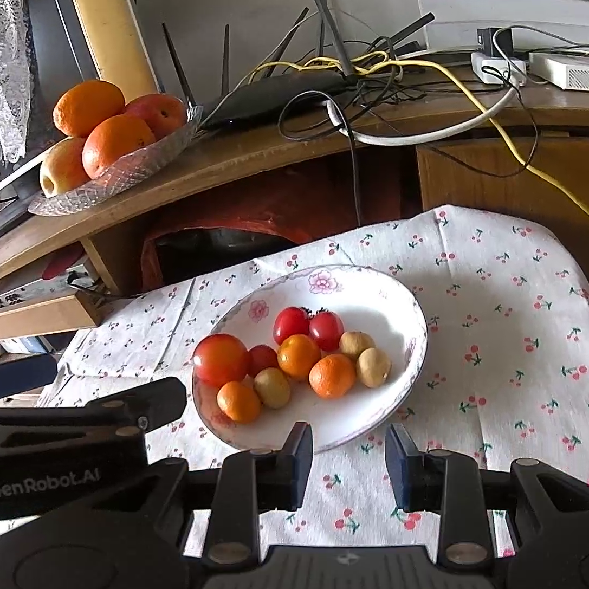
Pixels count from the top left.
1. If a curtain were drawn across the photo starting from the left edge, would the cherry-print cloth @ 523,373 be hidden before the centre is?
no
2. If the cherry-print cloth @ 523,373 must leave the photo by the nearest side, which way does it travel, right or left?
right
